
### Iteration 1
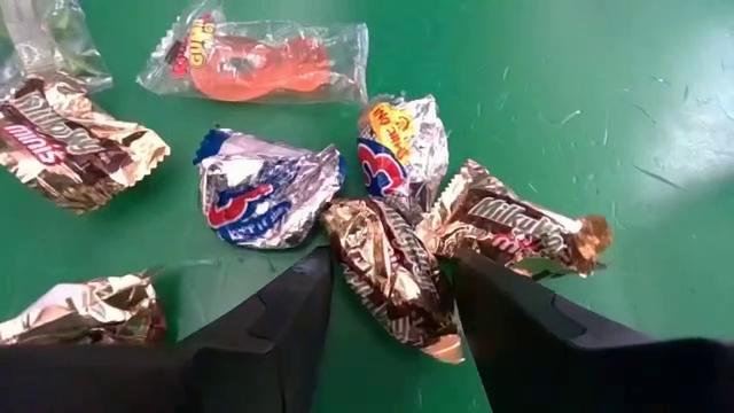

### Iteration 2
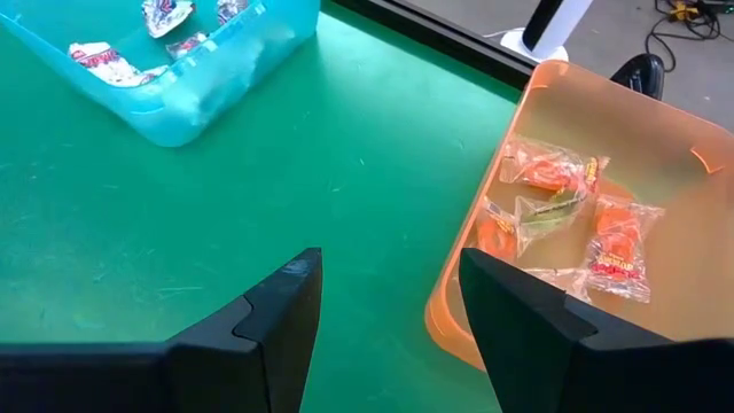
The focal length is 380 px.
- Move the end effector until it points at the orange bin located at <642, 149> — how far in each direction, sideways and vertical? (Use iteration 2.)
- Roughly 17.4 cm to the right and 0.4 cm up.
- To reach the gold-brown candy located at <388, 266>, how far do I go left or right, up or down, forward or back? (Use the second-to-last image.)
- The gold-brown candy located at <388, 266> is 0.5 cm to the left, 0.9 cm up and 1.4 cm back.
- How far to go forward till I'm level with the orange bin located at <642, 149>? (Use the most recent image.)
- 15.0 cm along the approach axis.
